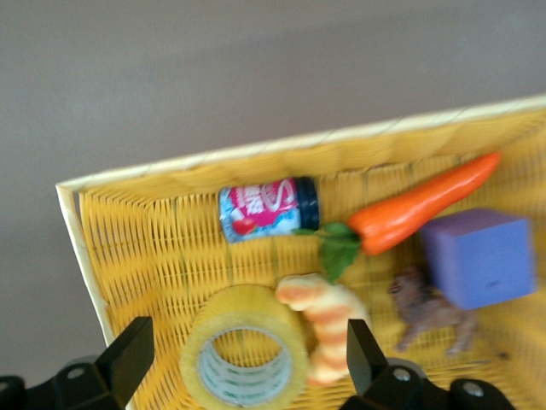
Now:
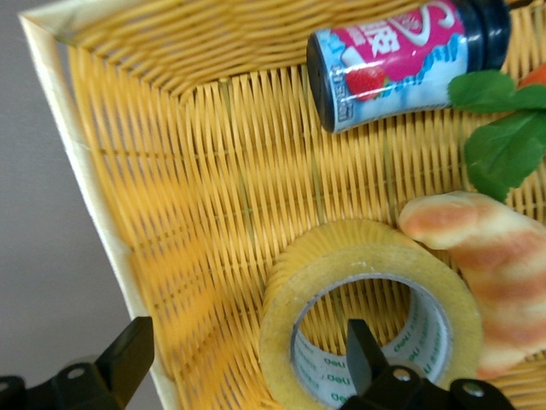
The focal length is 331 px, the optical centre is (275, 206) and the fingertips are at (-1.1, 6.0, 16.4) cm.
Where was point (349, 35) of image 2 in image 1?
[237, 199]
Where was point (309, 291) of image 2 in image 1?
[209, 334]
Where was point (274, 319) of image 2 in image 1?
[189, 347]
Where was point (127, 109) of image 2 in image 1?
[111, 220]
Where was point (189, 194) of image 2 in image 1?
[148, 262]
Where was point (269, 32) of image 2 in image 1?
[197, 183]
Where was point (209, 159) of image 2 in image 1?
[161, 242]
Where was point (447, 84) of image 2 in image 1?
[290, 229]
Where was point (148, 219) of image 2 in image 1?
[120, 283]
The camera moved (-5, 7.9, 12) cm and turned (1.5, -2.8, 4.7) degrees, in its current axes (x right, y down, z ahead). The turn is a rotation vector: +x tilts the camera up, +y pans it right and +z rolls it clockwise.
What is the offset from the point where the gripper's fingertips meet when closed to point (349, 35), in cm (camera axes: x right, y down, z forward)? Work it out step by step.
Same point in image 1: (237, 199)
Lens distortion: small
Without the rotation = (237, 199) rotated by (-1.5, 2.8, -4.7) degrees = (253, 210)
Disparity in y = 210 − 35 = 175 px
Pixels from centre = 210 − 206 = 4 px
Depth = (focal length × move down − pixels from centre × move ahead) ÷ disparity = (331 × 7.9 − 4 × 12) ÷ 175 = (2614.9 − 48) ÷ 175 = 2566.9 ÷ 175 = 14.7 cm
Right of the camera = (x − centre x) × depth ÷ focal length = (349 − 275) × 14.7 ÷ 331 = 3.3 cm
Down from the camera = (y − centre y) × depth ÷ focal length = (35 − 206) × 14.7 ÷ 331 = -7.6 cm
From the fingertips = (right, down, depth) − fingertips = (3.3, -7.6, 14.7) − (-1.1, 6.0, 16.4) = (4.4, -13.6, -1.7) cm
Would the fingertips close on that exact spot? no
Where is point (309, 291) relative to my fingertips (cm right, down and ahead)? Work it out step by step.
Same point in image 1: (209, 334)
Lens distortion: small
Without the rotation = (209, 334) rotated by (-1.5, 2.8, -4.7) degrees = (236, 347)
Disparity in x = 236 − 309 = -73 px
Pixels from centre = 236 − 275 = -39 px
Depth = (focal length × move right − pixels from centre × move ahead) ÷ disparity = (331 × (-5) − (-39) × 12) ÷ (-73) = (-1655 − (-468)) ÷ (-73) = -1187 ÷ (-73) = 16.3 cm
Right of the camera = (x − centre x) × depth ÷ focal length = (309 − 275) × 16.3 ÷ 331 = 1.7 cm
Down from the camera = (y − centre y) × depth ÷ focal length = (291 − 206) × 16.3 ÷ 331 = 4.2 cm
From the fingertips = (right, down, depth) − fingertips = (1.7, 4.2, 16.3) − (-1.1, 6.0, 16.4) = (2.8, -1.8, -0.1) cm
Would the fingertips close on that exact spot? maybe
